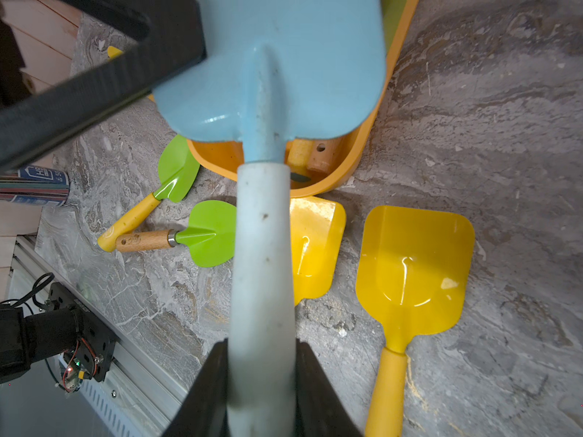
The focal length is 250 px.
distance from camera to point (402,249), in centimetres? About 20 centimetres from the camera.
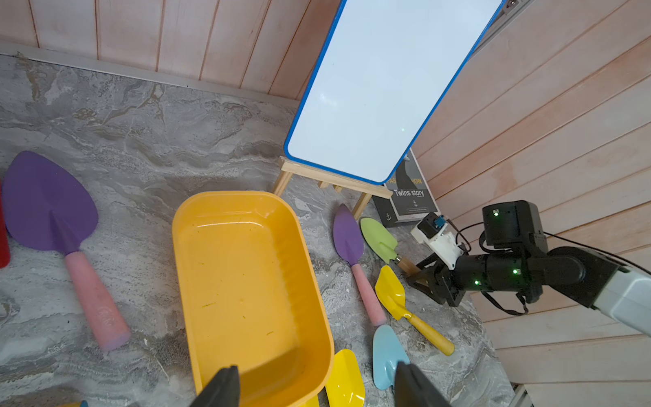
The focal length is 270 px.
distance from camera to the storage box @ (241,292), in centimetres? About 36 centimetres from the camera.
